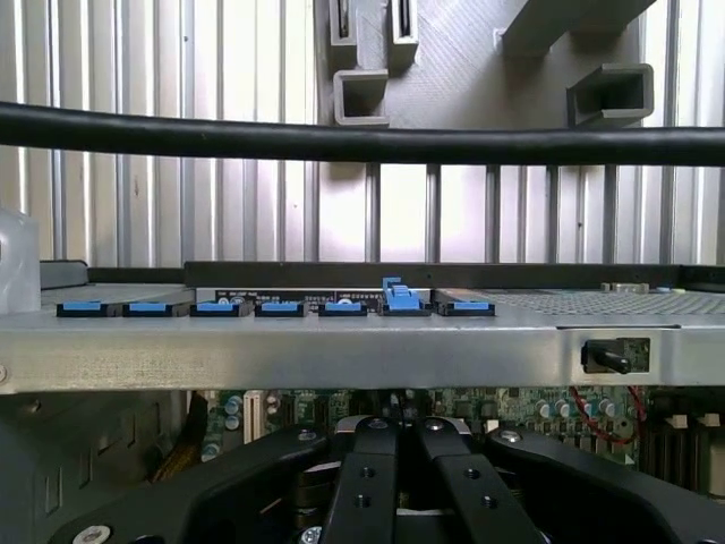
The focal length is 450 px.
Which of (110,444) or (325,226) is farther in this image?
(325,226)

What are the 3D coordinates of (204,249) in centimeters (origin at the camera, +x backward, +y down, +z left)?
(-28.4, -1.7, 10.0)

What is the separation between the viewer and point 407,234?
290mm

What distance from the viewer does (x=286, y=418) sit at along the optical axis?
26.9cm

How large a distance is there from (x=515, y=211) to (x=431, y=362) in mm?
204

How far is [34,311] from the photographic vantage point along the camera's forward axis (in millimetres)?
145

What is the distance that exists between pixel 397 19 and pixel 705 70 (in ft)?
0.699

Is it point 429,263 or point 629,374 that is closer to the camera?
point 629,374

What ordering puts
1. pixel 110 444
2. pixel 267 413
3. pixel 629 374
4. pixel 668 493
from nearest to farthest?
pixel 668 493, pixel 629 374, pixel 110 444, pixel 267 413

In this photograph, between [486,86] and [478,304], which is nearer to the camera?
[478,304]

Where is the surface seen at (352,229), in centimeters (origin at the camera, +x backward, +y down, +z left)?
(-28.8, -3.1, 0.6)

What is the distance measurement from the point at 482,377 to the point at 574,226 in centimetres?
21.6

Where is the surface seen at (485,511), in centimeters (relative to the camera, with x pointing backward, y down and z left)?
(-7.4, 3.9, -2.1)

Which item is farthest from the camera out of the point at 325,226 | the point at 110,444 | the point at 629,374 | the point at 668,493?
the point at 325,226

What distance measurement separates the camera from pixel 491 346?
120mm

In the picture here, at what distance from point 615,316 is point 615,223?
7.17 inches

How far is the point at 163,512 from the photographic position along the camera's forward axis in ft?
0.253

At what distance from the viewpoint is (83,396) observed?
0.162m

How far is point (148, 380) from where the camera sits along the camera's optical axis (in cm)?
11.6

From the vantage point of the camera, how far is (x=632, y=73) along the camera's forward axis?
0.248 m

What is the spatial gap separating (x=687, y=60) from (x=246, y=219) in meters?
0.311

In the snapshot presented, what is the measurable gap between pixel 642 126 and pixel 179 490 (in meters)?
0.339

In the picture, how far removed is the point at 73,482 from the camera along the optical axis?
158 mm
